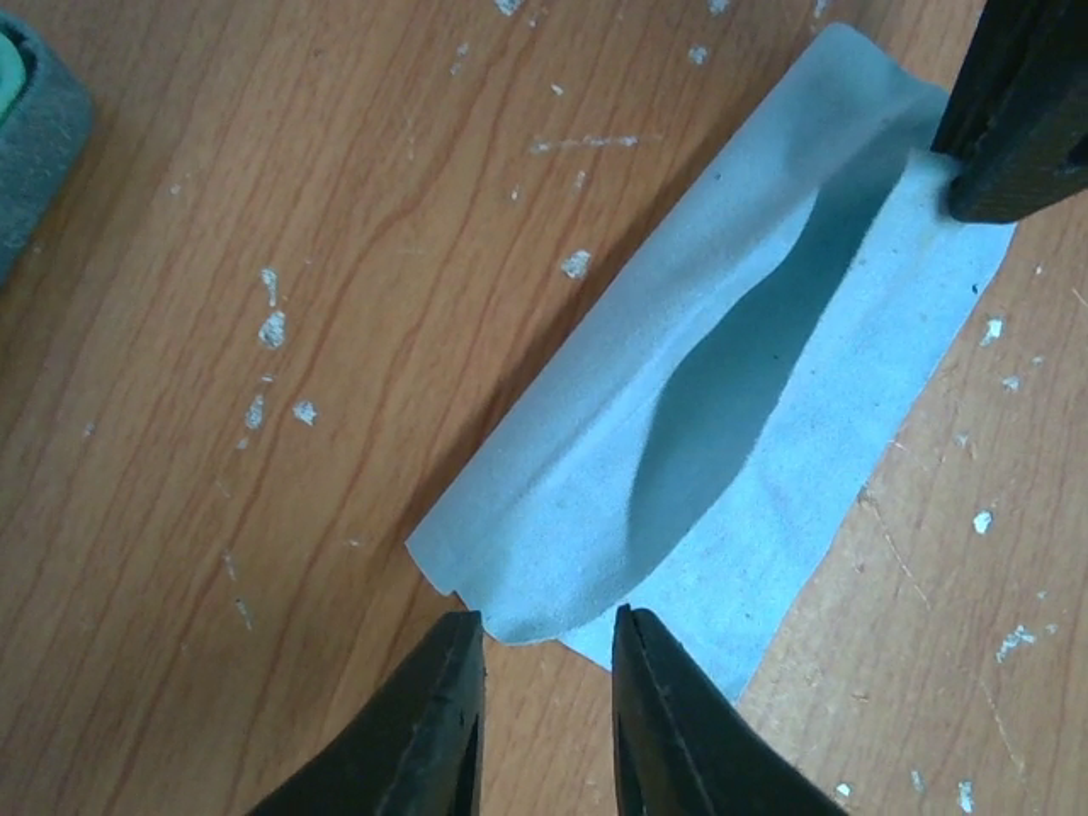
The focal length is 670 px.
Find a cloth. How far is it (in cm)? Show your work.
Pixel: (731, 391)
Endpoints: (554, 640), (938, 157)
Apparent size = √((938 − 554)² + (640 − 157)²) = 617 px
Real size ≈ 10.8 cm
Distance from the camera = focal length × real size / apparent size = 670 × 10.8 / 617 = 11.7 cm
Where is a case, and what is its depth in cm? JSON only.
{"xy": [31, 136], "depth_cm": 10.8}
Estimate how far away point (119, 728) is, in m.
0.12
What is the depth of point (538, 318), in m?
0.13
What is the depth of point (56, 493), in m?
0.12
